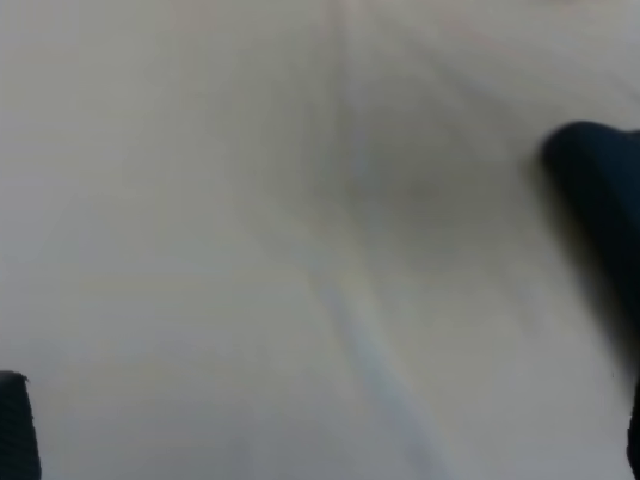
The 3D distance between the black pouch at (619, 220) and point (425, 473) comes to 17 cm.
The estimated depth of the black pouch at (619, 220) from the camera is 40 cm.
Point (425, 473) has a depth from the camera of 37 cm.
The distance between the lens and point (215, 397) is 38 cm.
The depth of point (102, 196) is 42 cm.
